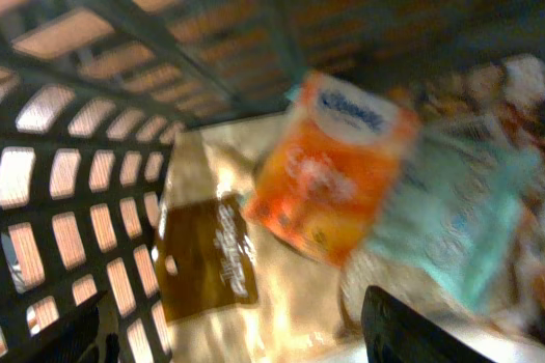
> Estimate depth: the snack bag seen at x=331, y=167.
0.142 meters
> Give me the longest visible dimension of the snack bag seen at x=331, y=167.
0.072 meters
> Is the breadth of the snack bag seen at x=331, y=167 smaller than 0.022 meters? Write 1 for yes and 0 for no.
0
